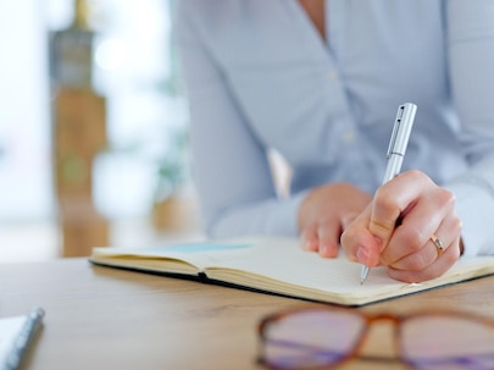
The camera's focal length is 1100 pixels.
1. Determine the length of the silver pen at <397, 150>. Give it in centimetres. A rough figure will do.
13 cm.
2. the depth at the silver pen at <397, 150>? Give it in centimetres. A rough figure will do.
77 cm.
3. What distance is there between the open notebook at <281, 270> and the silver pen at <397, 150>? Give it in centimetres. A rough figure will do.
12 cm.
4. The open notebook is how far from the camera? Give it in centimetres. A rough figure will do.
77 cm.
